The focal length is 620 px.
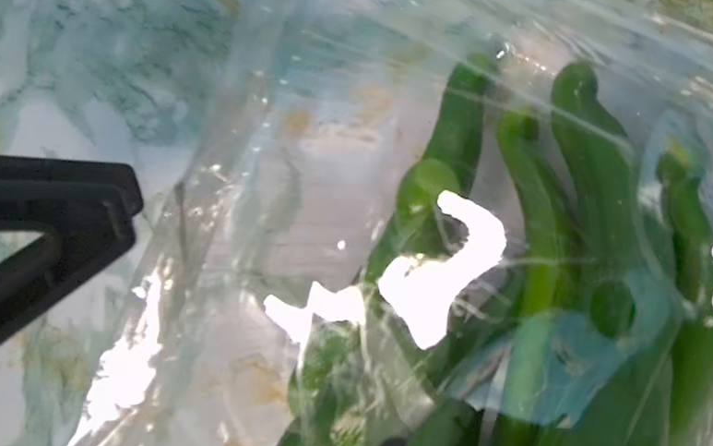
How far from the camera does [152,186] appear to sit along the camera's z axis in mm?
274

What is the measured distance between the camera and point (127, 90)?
0.286 meters

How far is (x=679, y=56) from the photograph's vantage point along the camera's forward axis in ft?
0.471

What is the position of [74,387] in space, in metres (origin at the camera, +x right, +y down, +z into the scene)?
(-0.097, 0.054, 0.299)

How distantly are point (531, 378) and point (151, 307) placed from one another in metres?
0.170

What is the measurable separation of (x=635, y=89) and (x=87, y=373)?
232 mm

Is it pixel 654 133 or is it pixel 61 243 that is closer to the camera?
pixel 654 133

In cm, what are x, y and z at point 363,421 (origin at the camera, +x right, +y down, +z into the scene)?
(0.5, 4.7, 18.1)

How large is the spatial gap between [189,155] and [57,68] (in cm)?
8.9

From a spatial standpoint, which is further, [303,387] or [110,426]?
[110,426]

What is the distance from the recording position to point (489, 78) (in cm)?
18.0

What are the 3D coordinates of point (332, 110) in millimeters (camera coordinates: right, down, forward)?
(-6, -35, 220)

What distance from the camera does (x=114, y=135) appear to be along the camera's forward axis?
0.289 m

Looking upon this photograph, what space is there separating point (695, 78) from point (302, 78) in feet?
0.442

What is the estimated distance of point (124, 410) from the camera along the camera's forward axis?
279 mm

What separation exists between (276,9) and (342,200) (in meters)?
0.071

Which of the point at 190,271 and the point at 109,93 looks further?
the point at 109,93

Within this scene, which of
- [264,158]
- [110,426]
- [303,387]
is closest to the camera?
[303,387]

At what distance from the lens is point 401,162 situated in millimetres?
202

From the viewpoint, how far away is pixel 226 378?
0.247 metres

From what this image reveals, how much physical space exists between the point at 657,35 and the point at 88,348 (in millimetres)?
240

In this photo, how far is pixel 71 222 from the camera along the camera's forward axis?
18.0 cm

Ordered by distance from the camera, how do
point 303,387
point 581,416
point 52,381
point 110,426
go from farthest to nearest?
point 52,381 → point 110,426 → point 303,387 → point 581,416
